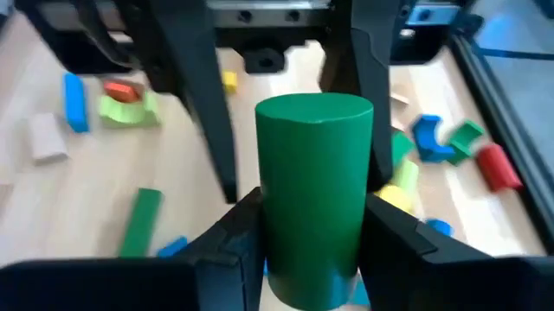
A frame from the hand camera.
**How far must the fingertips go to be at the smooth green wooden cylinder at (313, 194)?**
0.037m

